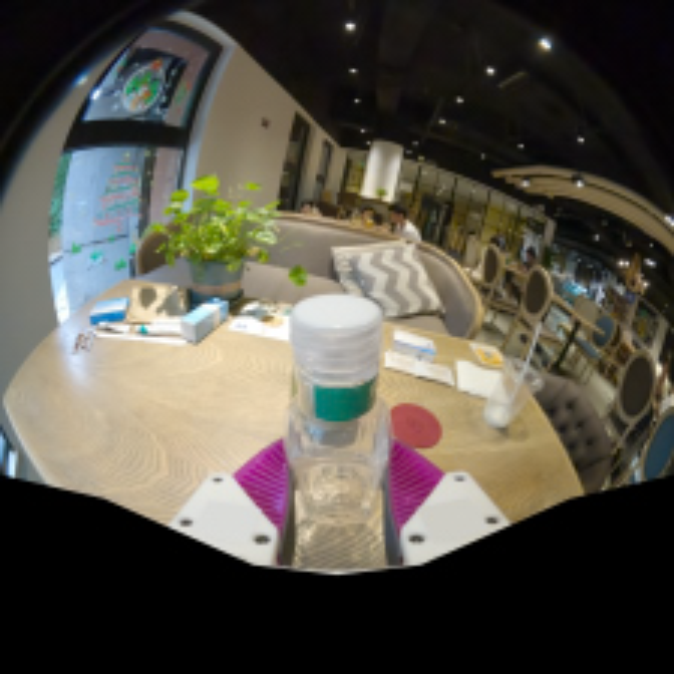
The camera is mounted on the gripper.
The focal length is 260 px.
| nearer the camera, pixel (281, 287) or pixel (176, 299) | pixel (176, 299) |
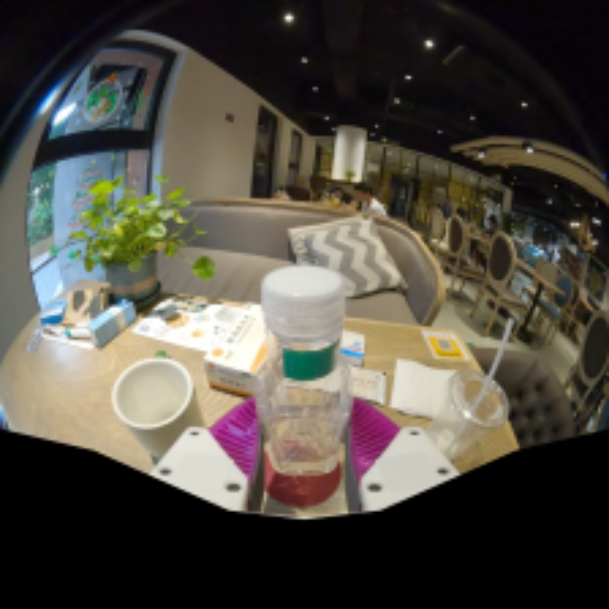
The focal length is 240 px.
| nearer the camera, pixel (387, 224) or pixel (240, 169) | pixel (387, 224) |
